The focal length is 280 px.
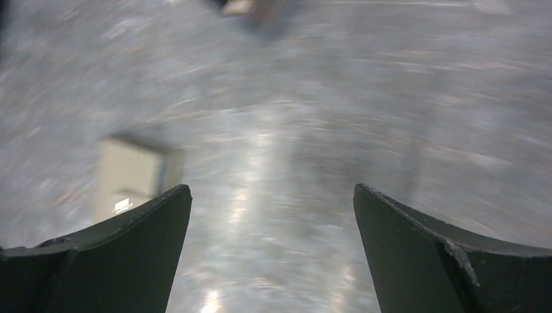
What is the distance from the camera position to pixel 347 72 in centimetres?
21.1

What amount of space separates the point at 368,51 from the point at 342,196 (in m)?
0.109

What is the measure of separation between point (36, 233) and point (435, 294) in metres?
0.402

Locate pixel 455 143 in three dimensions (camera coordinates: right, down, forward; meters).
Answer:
(0.126, -0.010, 0.193)

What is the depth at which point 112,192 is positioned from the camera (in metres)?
0.260

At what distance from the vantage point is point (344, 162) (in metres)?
0.216

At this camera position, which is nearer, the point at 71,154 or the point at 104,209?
the point at 104,209

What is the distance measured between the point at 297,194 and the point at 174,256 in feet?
0.400

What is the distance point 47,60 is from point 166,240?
0.301 m

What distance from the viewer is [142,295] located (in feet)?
0.312

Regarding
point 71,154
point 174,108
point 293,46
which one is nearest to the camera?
point 293,46

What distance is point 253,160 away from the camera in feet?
0.778

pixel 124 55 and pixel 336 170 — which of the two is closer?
pixel 336 170

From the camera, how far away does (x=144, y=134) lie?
267mm

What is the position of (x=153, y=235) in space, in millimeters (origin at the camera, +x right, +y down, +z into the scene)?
(-45, 29, 103)

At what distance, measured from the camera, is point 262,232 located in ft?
0.785

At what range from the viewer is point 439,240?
7.5cm

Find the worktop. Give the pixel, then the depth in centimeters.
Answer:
(254, 156), 23.6 centimeters
